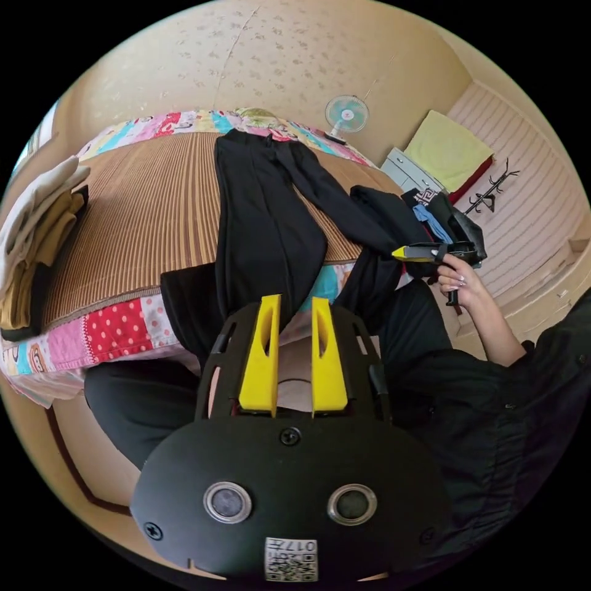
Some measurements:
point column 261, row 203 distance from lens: 0.346 m
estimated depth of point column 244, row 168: 0.401 m
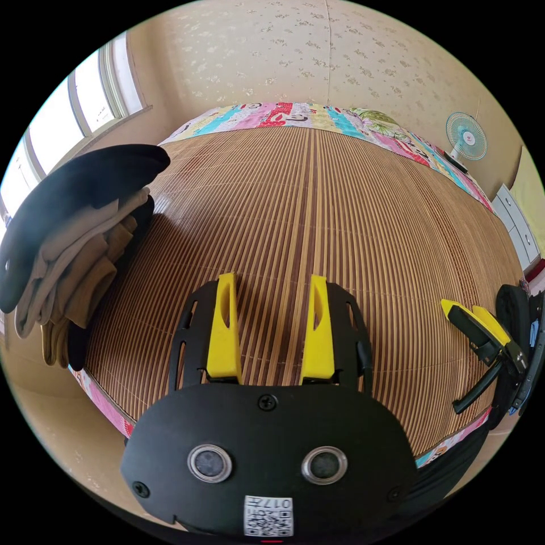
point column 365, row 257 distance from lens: 0.175 m
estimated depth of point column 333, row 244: 0.183 m
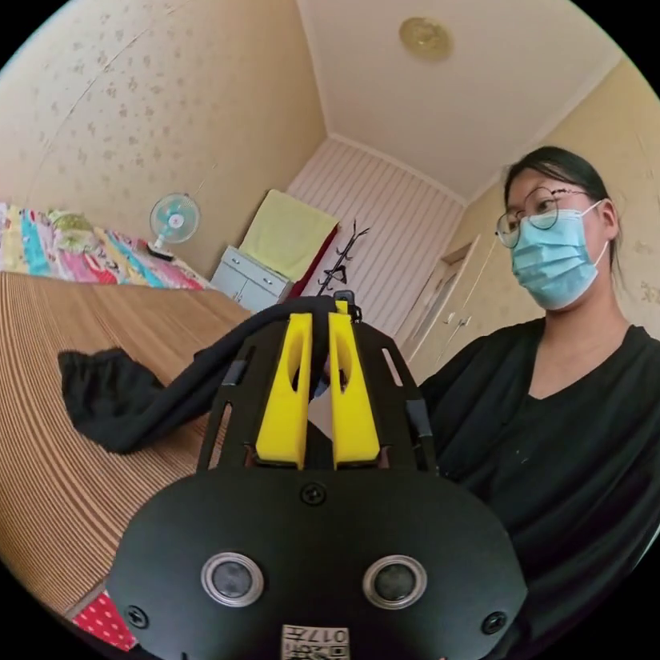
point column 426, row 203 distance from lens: 2.581 m
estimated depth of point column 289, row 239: 2.340 m
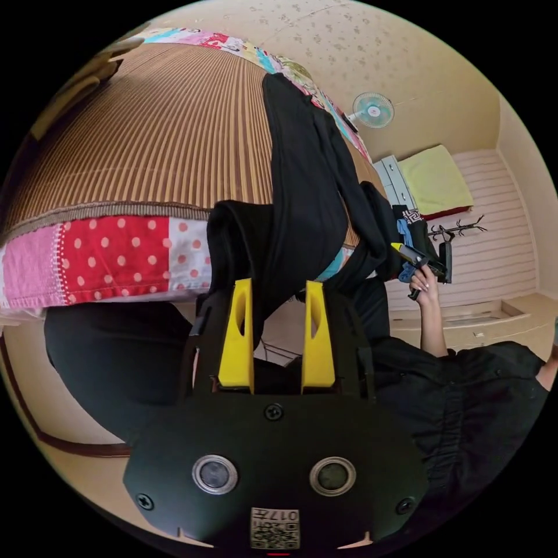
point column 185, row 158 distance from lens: 0.136 m
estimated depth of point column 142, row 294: 0.131 m
